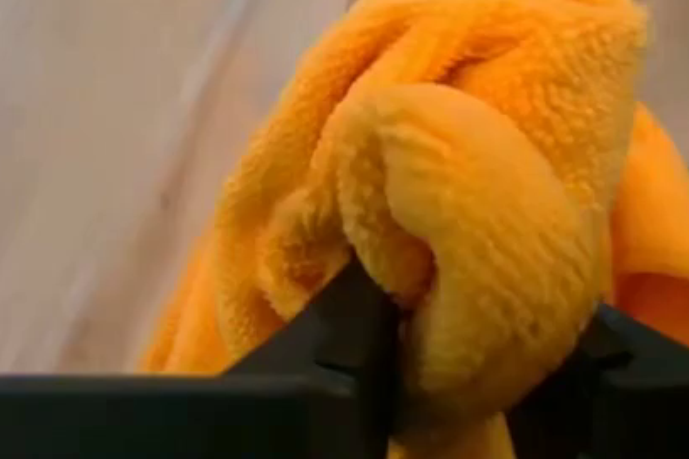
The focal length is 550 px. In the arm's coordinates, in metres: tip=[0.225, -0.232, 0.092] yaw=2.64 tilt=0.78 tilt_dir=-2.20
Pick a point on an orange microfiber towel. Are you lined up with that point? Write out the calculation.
Orange microfiber towel: at (441, 161)
Going straight down, the gripper lands at: (431, 262)
Error right in the picture ≈ -0.009 m
Error up in the picture ≈ 0.001 m
Picture right, in the arm's axes = (cos(yaw), sin(yaw)) = (cos(2.64), sin(2.64)) = (-0.877, 0.481)
Picture up, in the arm's axes = (-sin(yaw), cos(yaw)) = (-0.481, -0.877)
Move = error right × picture right + error up × picture up = -0.009 × (-0.877, 0.481) + 0.001 × (-0.481, -0.877) = (0.007, -0.005) m
New position = tip + move = (0.225, -0.232) + (0.007, -0.005) = (0.232, -0.237) m
Length of the move = √(0.007² + (-0.005)²) = 0.009 m
Lined up (within 0.02 m)? 0.009 < 0.02, so yes
